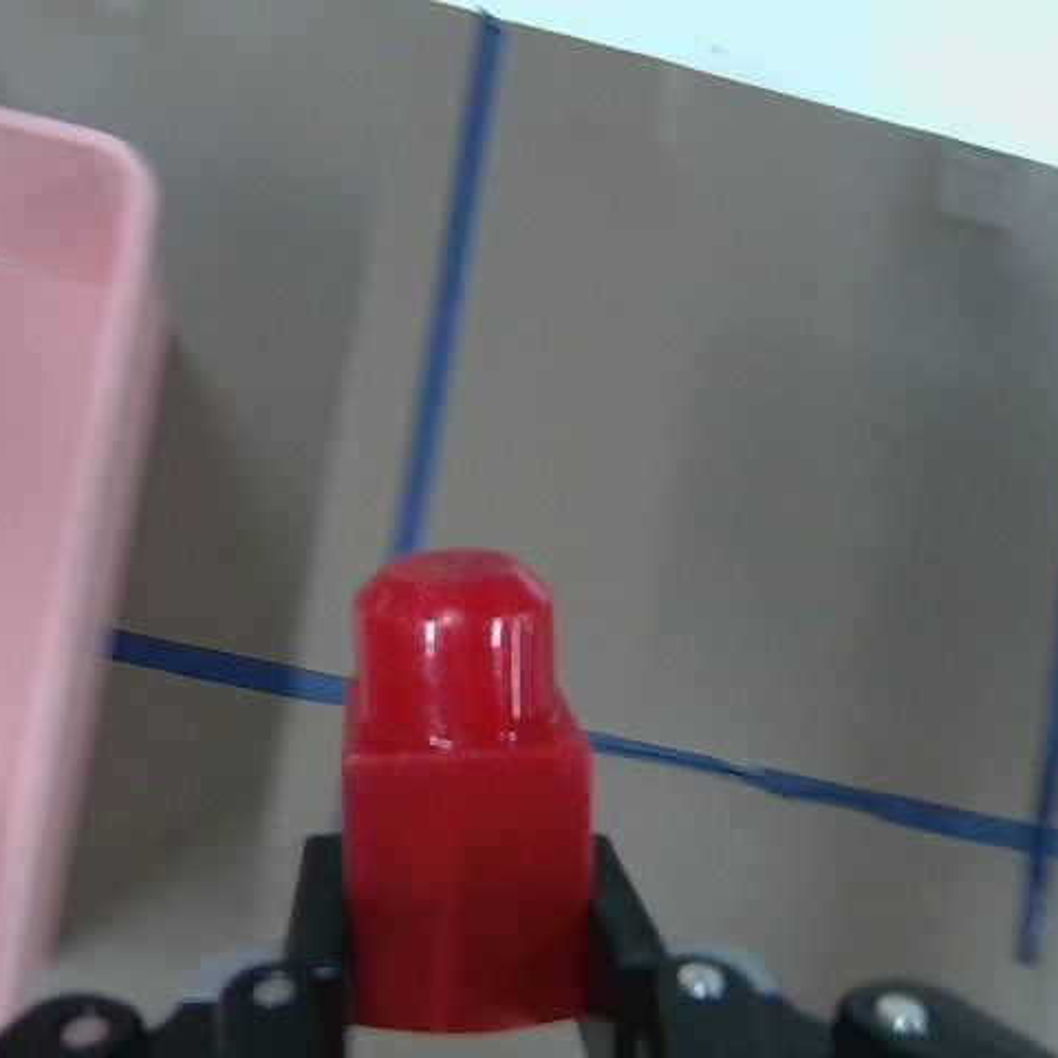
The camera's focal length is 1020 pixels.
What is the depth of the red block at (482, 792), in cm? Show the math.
Physical span ~ 3.1 cm
Endpoints: (344, 792), (589, 792)
Apparent span = 589 - 344 = 245 px
Depth = focal length * physical span / apparent span = 1020 * 3.1 / 245 = 12.9 cm
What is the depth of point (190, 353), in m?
0.331
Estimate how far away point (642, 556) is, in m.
0.340
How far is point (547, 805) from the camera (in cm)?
12.7
